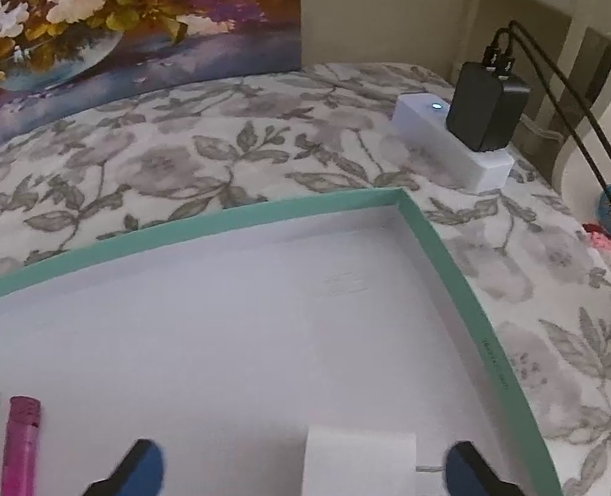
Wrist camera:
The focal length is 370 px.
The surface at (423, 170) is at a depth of 29 cm.
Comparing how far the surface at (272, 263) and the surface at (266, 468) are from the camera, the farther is the surface at (272, 263).
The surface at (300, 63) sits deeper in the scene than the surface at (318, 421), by 26 cm.
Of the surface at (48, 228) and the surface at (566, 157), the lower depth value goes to the surface at (48, 228).
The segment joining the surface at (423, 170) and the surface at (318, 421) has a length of 21 cm.
